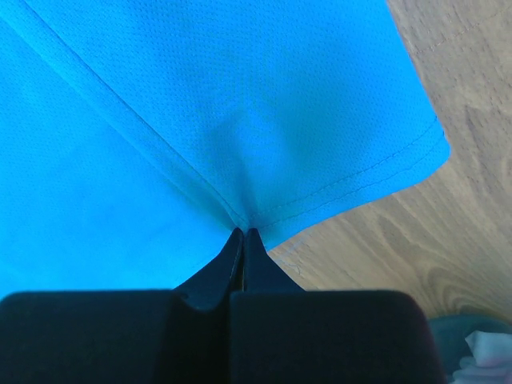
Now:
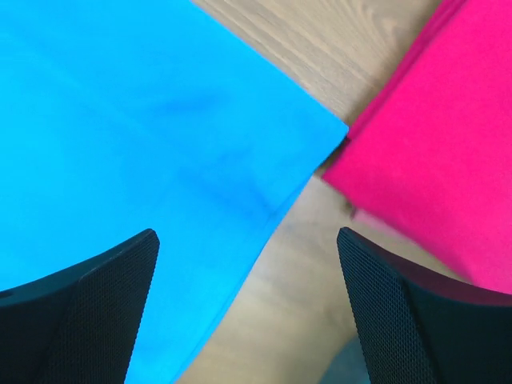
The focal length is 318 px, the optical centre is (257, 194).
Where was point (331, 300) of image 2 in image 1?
[449, 262]
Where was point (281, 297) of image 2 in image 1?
[382, 238]
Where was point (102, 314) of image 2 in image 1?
on the gripper
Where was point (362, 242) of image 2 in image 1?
on the gripper
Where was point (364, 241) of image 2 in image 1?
on the gripper
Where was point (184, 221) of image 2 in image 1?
[283, 29]
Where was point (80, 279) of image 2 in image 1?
on the gripper
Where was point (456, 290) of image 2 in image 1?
on the gripper
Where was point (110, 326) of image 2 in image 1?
on the gripper
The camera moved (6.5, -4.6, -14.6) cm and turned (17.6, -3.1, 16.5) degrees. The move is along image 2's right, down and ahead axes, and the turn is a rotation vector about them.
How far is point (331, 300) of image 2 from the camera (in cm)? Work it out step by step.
Match in image 1: (449, 262)
Lens distortion: small
Without the rotation = (449, 262) rotated by (-17.6, 3.1, -16.5) degrees = (521, 307)
Shift in x = 521 - 331 = 190 px
Pixels from centre = 521 - 257 = 264 px
Depth = (focal length * move right - pixels from centre * move ahead) / shift = (318 * 6.5 - 264 * (-14.6)) / 190 = (2067 - (-3854.4)) / 190 = 5921.4 / 190 = 31.2 cm
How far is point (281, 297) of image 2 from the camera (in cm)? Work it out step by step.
Match in image 1: (382, 238)
Lens distortion: small
Without the rotation = (382, 238) rotated by (-17.6, 3.1, -16.5) degrees = (436, 301)
Shift in x = 436 - 281 = 155 px
Pixels from centre = 436 - 257 = 179 px
Depth = (focal length * move right - pixels from centre * move ahead) / shift = (318 * 6.5 - 179 * (-14.6)) / 155 = (2067 - (-2613.4)) / 155 = 4680.4 / 155 = 30.2 cm
